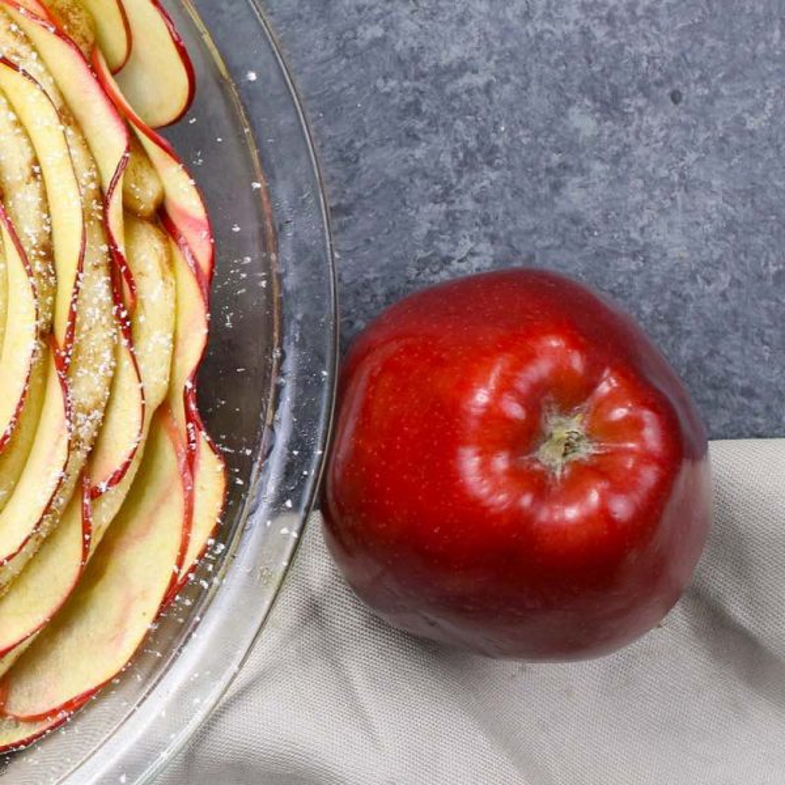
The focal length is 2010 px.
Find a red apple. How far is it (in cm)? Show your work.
Pixel: (516, 469)
Opposite edges: (385, 314), (649, 628)
Size in the image = √((649 − 385)² + (628 − 314)²) = 410 px
Real size ≈ 8.0 cm
Depth = focal length × real size / size in the image = 2010 × 8.0 / 410 = 39.2 cm
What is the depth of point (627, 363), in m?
0.395
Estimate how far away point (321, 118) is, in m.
0.441
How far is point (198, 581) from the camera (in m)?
0.399
